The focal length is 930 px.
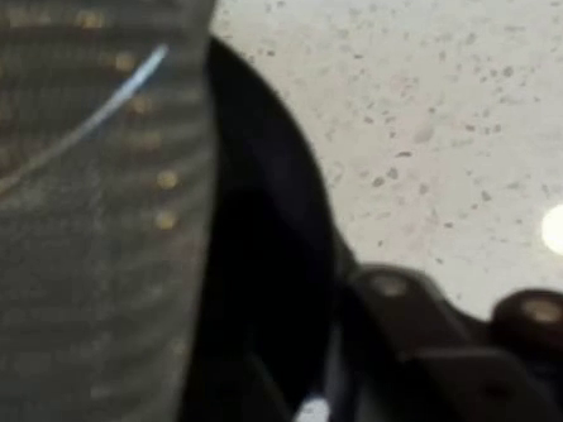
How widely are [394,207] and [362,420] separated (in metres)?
0.176

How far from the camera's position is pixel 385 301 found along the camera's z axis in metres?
0.132

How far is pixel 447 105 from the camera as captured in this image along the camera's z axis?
297 millimetres

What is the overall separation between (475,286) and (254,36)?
0.347 ft

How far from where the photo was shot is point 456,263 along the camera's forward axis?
0.311m

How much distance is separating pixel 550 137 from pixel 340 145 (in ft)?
0.202

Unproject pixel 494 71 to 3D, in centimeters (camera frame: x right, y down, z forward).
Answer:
(6.2, -4.2, 29.5)

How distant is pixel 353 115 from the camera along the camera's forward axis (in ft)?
0.970

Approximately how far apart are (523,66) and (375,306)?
18.4cm

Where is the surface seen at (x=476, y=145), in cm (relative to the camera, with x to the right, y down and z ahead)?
(5.8, -2.0, 30.1)

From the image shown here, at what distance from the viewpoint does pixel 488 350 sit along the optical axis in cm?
11.4

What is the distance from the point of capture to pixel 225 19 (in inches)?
11.18

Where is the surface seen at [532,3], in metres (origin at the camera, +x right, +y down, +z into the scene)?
(0.072, -0.062, 0.291)

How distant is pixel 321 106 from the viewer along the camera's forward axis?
0.966 feet

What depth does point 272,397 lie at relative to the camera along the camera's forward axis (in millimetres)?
100

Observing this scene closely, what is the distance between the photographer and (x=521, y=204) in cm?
30.8
